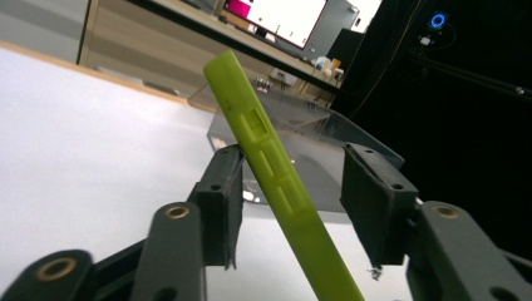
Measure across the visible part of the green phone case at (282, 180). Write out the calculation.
Real size ≈ 1.5 cm
Endpoints: (264, 191), (296, 174)
Size in the image = sqrt((296 - 264)^2 + (191 - 174)^2) = 36 px
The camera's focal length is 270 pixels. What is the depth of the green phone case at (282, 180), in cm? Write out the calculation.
Depth = focal length * real size / size in the image = 270 * 1.5 / 36 = 11.2 cm
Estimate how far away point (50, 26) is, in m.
1.130
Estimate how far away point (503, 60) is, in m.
1.120
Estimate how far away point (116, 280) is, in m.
0.061
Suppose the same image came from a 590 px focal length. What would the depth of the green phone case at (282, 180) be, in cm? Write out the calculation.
Depth = focal length * real size / size in the image = 590 * 1.5 / 36 = 24.6 cm
